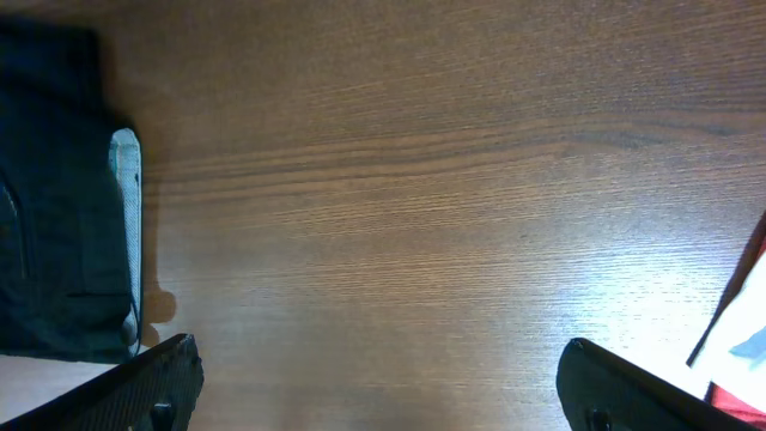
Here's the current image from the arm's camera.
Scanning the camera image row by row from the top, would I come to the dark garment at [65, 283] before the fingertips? Yes.
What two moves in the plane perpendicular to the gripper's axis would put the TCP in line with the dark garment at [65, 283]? 11.3 inches left, 5.1 inches down.
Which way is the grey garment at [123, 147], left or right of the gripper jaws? Left.
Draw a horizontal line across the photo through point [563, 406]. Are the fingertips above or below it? Above.
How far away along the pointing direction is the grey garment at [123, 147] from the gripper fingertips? 9.7 inches.
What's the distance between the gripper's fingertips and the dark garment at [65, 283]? 15.0 inches.
